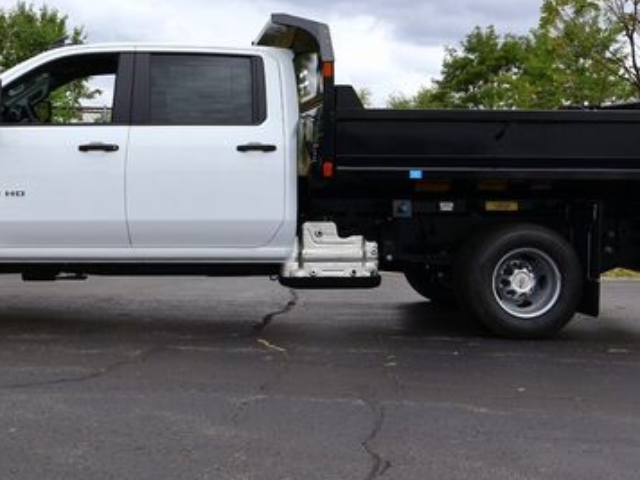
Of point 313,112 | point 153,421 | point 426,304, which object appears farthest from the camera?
point 426,304

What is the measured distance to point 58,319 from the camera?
8976 mm

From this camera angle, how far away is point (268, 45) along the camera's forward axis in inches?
358

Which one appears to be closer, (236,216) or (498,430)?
(498,430)

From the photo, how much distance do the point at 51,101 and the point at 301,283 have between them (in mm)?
2310

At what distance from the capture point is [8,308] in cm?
948

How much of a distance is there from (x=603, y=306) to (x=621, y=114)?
2.86 meters

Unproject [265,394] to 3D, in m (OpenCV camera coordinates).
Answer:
(-0.31, 0.87, 6.45)

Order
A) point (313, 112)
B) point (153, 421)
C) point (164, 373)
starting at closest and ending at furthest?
point (153, 421) < point (164, 373) < point (313, 112)

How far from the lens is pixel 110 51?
814 centimetres

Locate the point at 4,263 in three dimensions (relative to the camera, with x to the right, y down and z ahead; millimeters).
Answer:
(-2280, 174, 8073)

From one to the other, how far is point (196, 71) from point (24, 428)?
354 centimetres

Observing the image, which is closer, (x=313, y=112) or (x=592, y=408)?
(x=592, y=408)

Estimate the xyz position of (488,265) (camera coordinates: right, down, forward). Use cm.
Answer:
(121, 18, 836)

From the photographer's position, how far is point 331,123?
7.83 m

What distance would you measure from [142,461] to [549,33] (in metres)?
18.4

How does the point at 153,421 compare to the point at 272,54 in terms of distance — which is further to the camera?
the point at 272,54

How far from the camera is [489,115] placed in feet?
26.3

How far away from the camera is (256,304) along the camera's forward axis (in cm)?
1002

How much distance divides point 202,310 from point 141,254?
62.9 inches

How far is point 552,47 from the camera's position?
2148 cm

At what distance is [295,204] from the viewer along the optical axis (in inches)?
324

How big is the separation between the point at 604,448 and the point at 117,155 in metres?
4.00
